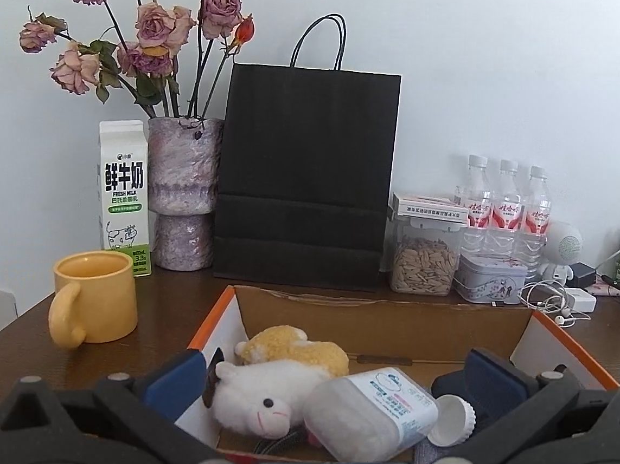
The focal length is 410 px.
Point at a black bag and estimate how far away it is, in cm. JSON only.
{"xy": [309, 138], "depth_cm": 56.7}
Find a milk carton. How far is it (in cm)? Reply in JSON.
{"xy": [122, 138], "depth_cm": 51.0}
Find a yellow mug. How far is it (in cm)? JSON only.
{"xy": [92, 307], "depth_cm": 35.7}
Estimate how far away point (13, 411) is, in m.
0.065
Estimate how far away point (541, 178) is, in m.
0.663
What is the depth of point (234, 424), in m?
0.247
